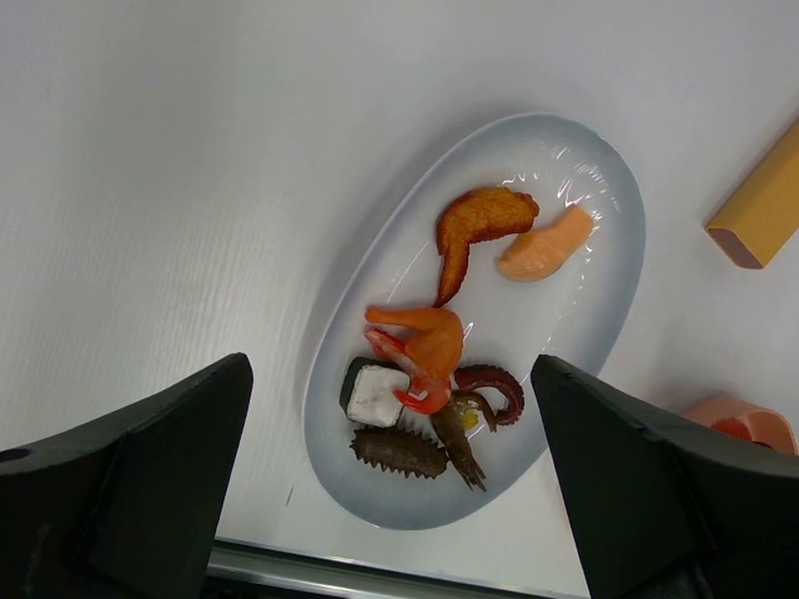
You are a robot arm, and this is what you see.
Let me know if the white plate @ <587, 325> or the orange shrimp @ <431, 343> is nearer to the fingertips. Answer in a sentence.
Between the white plate @ <587, 325> and the orange shrimp @ <431, 343>, my fingertips are closest to the orange shrimp.
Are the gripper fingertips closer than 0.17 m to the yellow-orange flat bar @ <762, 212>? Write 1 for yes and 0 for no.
0
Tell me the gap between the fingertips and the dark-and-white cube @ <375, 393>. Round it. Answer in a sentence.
Measured at the fingertips, my distance to the dark-and-white cube @ <375, 393> is 0.19 m.
